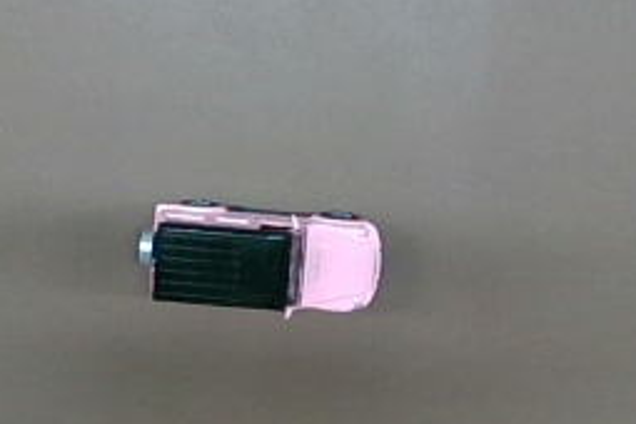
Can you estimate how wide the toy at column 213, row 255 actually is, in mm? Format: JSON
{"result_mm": 51}

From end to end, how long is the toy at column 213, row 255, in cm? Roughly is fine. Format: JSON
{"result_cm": 13}

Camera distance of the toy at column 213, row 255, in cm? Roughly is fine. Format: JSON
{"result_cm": 50}

